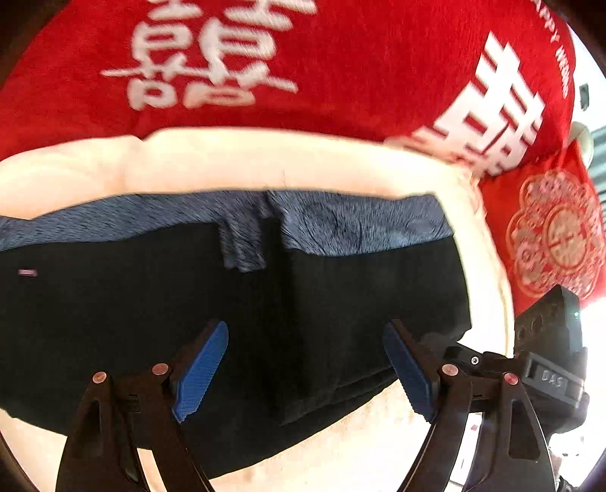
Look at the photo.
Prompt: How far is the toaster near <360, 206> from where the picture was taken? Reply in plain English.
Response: This image doesn't seem to have a toaster in it.

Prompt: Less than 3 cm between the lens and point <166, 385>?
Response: nope

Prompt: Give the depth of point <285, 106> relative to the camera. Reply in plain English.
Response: About 20.1 cm from the camera.

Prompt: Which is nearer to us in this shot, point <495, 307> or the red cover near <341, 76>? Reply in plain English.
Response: The red cover near <341, 76> is the nearer one.

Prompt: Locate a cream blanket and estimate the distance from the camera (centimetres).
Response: <264, 162>, 22.5 cm

